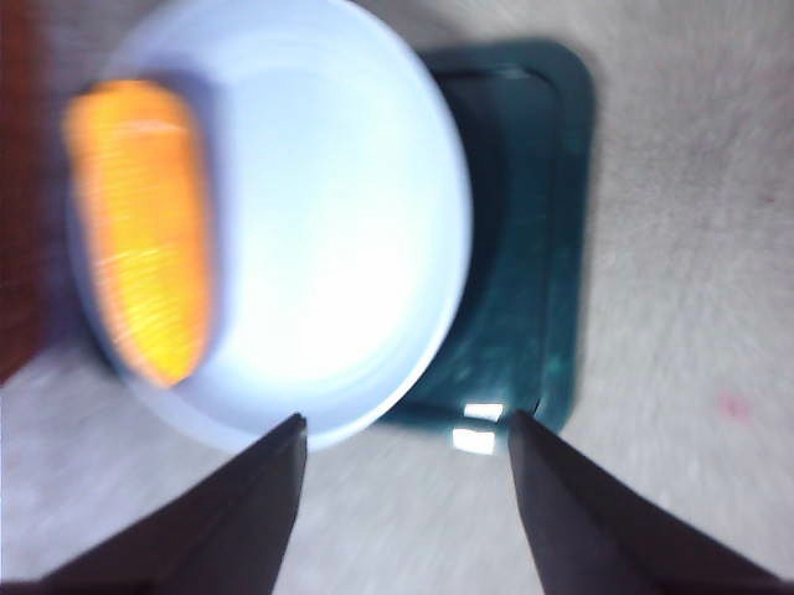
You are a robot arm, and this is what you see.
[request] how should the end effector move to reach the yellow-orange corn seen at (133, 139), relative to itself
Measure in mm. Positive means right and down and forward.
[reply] -117, -48, 143
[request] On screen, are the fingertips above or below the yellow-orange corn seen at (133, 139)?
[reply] below
